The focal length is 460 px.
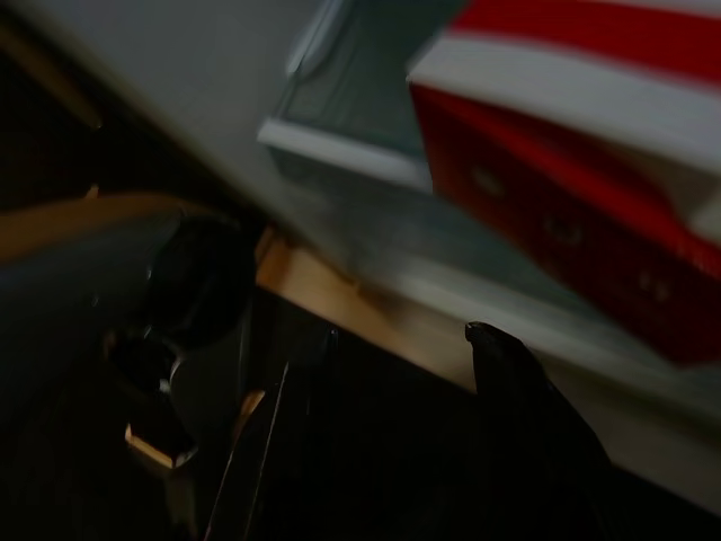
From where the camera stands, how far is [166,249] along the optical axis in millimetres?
306

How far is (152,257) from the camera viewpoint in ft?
0.977

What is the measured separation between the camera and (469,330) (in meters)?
0.107

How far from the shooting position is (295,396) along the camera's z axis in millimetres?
80

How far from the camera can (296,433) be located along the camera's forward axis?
7.3 centimetres

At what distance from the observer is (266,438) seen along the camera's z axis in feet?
0.237

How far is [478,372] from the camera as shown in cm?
10.0

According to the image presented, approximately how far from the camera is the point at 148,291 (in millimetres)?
305
